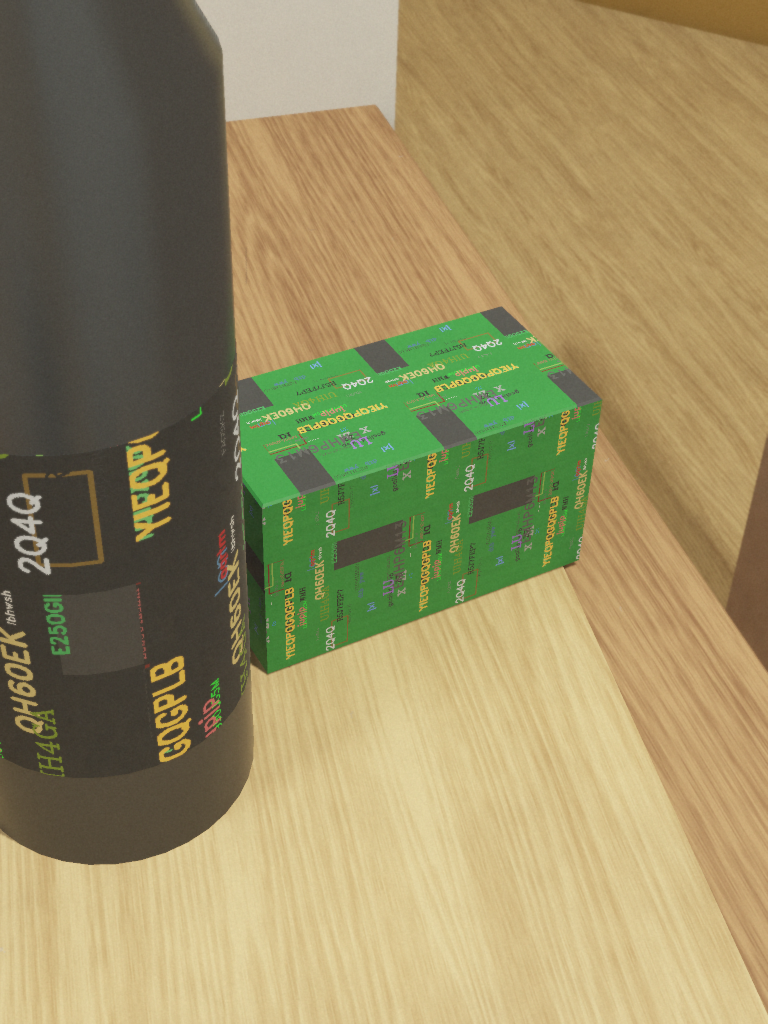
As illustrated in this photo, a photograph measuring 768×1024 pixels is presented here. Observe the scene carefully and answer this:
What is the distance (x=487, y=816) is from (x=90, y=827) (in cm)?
12.1

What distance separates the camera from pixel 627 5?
2784 mm

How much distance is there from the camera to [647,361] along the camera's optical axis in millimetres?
1934

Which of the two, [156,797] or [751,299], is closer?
[156,797]

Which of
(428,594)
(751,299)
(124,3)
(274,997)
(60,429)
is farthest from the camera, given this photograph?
(751,299)

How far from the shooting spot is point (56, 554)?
1.219 feet

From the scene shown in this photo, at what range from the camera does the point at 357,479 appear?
477mm

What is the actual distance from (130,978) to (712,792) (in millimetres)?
189

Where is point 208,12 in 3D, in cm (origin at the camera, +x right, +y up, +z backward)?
(-9.1, 25.9, -78.8)

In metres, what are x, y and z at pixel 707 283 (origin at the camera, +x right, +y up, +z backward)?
(0.444, 0.313, -2.081)

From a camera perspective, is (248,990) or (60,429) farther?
(248,990)

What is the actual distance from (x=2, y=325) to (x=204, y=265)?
4.8 cm

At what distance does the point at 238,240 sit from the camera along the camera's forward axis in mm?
734

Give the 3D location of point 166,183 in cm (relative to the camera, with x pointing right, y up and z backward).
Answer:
(-4.6, 7.0, -32.4)

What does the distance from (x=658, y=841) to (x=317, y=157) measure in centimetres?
45.9

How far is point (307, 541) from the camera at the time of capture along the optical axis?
0.483 metres

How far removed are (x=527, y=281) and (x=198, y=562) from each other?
172.7cm

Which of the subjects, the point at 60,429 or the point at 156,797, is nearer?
the point at 60,429

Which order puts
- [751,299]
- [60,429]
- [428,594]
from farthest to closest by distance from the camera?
[751,299] > [428,594] > [60,429]

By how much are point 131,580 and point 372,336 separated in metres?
0.311

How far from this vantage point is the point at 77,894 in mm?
444

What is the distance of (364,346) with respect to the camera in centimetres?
53.1

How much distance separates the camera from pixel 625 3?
9.134 ft
